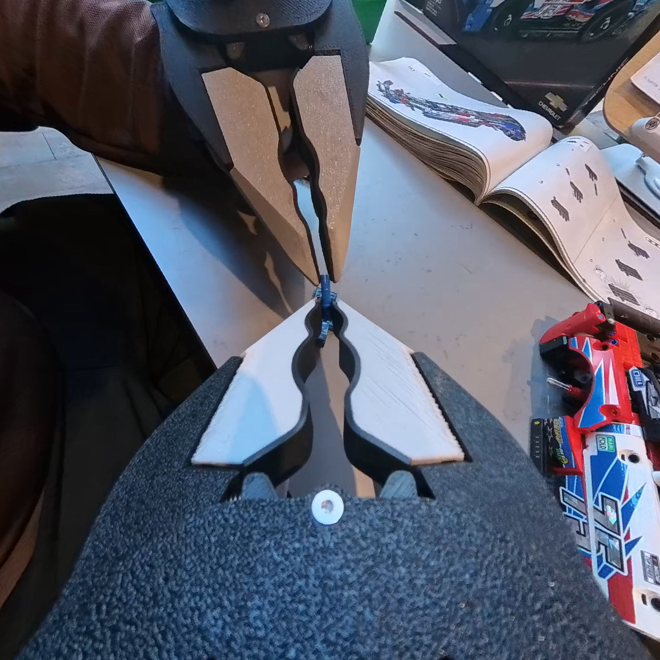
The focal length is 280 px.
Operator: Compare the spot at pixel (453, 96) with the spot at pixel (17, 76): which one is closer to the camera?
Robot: The spot at pixel (17, 76), it seems.
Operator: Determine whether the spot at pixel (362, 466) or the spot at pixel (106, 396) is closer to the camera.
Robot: The spot at pixel (362, 466) is closer to the camera.
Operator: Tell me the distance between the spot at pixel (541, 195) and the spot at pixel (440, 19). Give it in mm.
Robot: My estimate is 532 millimetres.
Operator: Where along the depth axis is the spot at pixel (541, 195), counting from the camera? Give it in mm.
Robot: 282 millimetres, roughly.
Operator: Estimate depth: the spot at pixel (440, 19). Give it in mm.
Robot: 538 millimetres or so.
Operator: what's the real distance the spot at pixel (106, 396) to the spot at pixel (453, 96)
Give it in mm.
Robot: Straight line: 570 millimetres.
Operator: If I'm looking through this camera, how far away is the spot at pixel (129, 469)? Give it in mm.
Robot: Depth: 62 millimetres.
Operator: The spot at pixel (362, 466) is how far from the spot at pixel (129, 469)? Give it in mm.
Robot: Approximately 55 millimetres.
